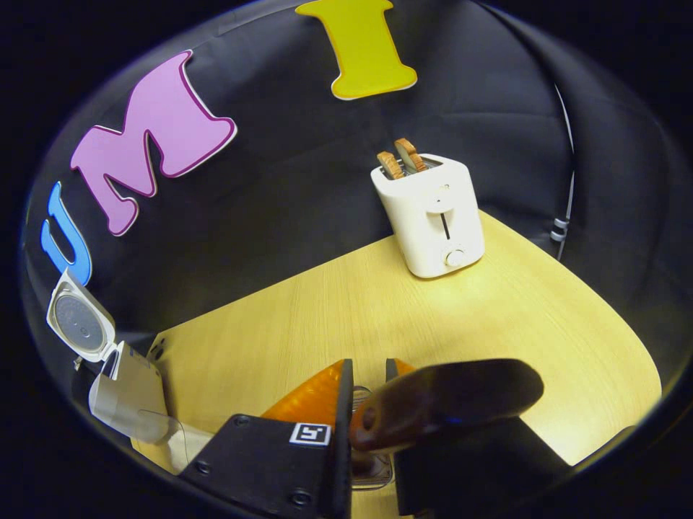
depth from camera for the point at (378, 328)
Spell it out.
Twelve inches.
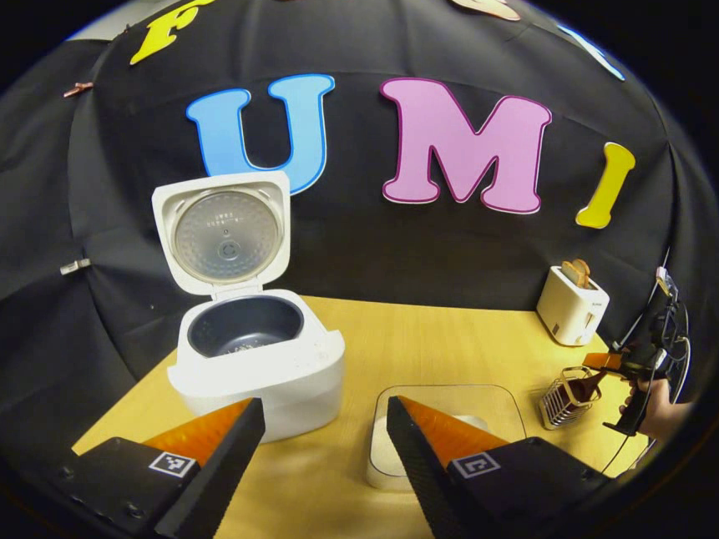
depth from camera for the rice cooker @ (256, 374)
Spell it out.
Ten inches.
